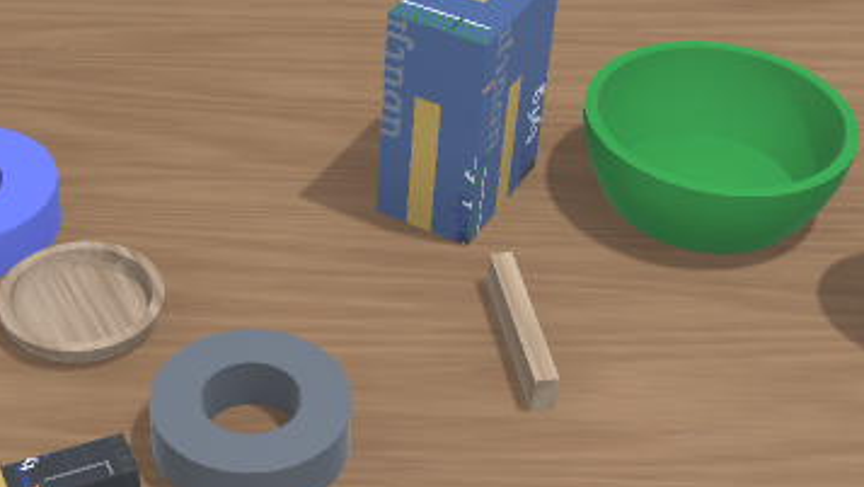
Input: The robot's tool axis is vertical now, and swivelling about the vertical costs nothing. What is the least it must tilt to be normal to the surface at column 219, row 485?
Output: 90°
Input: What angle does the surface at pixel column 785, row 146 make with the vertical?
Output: 27°
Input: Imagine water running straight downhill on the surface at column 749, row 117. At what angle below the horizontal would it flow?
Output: 66°
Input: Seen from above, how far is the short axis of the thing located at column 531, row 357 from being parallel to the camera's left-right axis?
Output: 14°
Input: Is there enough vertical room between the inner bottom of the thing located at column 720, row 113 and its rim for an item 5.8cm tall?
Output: nope
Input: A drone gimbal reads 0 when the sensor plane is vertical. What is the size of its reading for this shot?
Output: 39°
